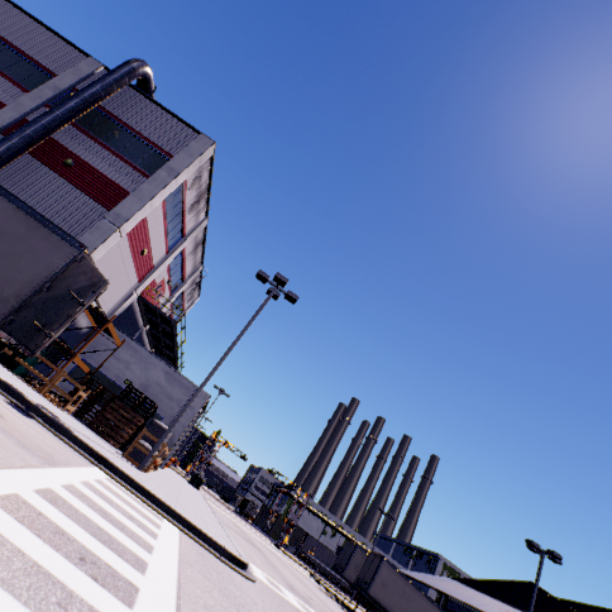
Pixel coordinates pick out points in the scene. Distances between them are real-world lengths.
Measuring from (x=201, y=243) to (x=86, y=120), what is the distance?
13.4 m

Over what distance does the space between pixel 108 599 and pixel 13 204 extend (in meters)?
10.2

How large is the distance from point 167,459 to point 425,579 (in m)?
32.0

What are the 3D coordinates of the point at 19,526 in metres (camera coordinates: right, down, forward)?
(-2.87, 2.18, 4.16)

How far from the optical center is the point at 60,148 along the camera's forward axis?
64.5 feet

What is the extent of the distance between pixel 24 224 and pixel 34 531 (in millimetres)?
8693

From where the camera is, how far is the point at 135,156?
20.8 meters

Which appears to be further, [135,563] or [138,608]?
[135,563]

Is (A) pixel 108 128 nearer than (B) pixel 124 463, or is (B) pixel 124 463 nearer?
(B) pixel 124 463

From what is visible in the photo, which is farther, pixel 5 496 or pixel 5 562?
pixel 5 496

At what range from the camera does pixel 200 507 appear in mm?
20766

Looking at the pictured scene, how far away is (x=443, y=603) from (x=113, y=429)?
151ft

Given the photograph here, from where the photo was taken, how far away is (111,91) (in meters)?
20.0

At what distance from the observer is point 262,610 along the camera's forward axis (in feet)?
30.4

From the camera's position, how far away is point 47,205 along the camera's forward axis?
60.8 feet

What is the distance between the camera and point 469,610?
4505 centimetres

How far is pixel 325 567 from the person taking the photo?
74.2 m

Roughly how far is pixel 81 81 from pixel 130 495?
21.9 meters

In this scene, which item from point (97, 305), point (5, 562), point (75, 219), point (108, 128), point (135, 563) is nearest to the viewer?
point (5, 562)

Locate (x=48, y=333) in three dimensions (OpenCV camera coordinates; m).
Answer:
(-6.63, 0.64, 10.28)

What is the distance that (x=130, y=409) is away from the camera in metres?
22.0

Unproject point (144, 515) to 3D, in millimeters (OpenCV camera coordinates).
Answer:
(-3780, 4811, 9792)

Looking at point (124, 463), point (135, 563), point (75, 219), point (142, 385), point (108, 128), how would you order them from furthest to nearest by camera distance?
point (142, 385)
point (108, 128)
point (75, 219)
point (124, 463)
point (135, 563)
